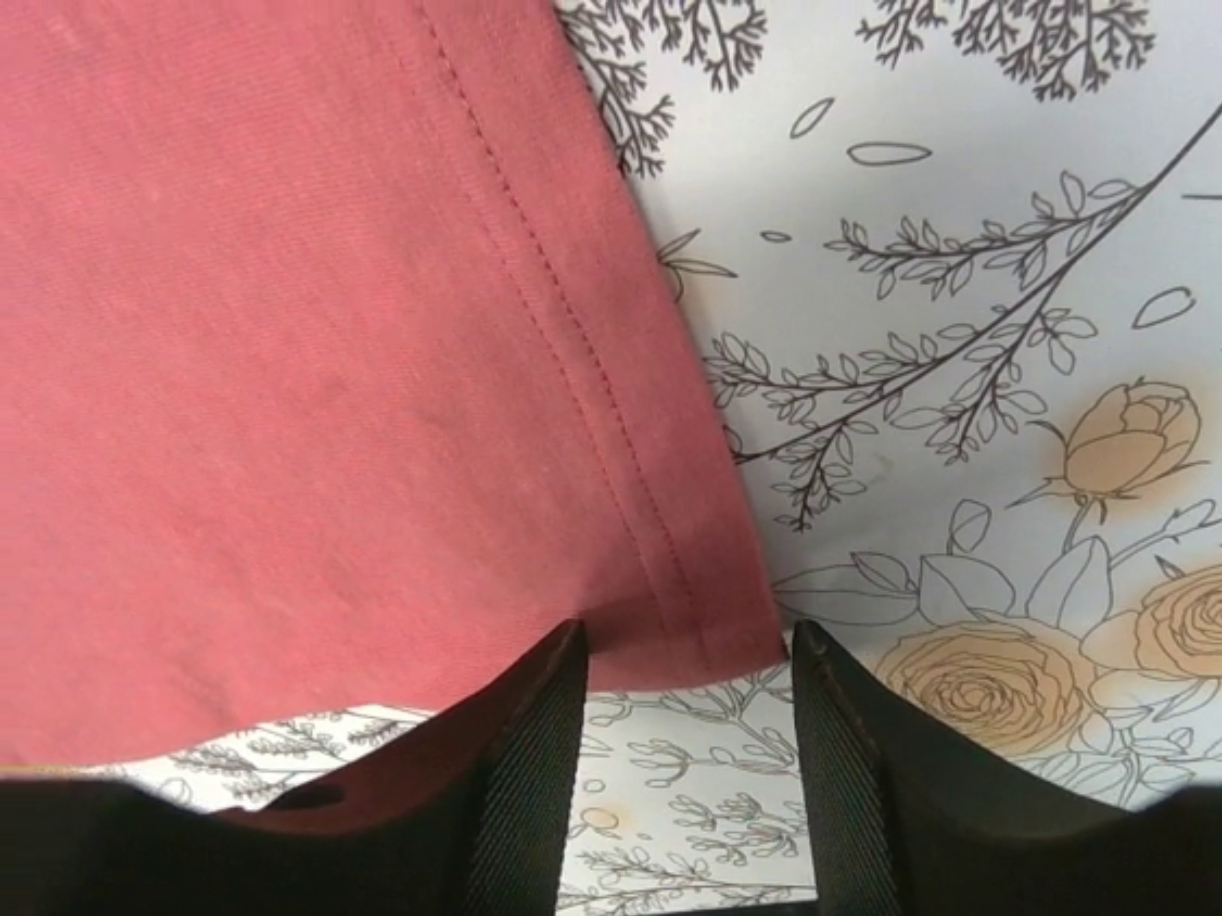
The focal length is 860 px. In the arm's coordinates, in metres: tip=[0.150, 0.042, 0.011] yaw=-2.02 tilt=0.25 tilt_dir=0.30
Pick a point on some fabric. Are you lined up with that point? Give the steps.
Fabric: at (359, 413)
Going straight down, the gripper lands at: (690, 626)
Gap right in the image ≈ -0.053 m
Gap up in the image ≈ 0.039 m
Image right, in the arm's axes = (cos(yaw), sin(yaw)) = (cos(-2.02), sin(-2.02)) = (-0.434, -0.901)
Image up, in the arm's axes = (-sin(yaw), cos(yaw)) = (0.901, -0.434)
Move = gap right × image right + gap up × image up = -0.053 × (-0.434, -0.901) + 0.039 × (0.901, -0.434) = (0.058, 0.031) m
Goal = tip + move = (0.150, 0.042) + (0.058, 0.031) = (0.208, 0.073) m
Distance to move = √(0.058² + 0.031²) = 0.066 m
Lined up (within 0.02 m)? 0.066 ≥ 0.02, so no
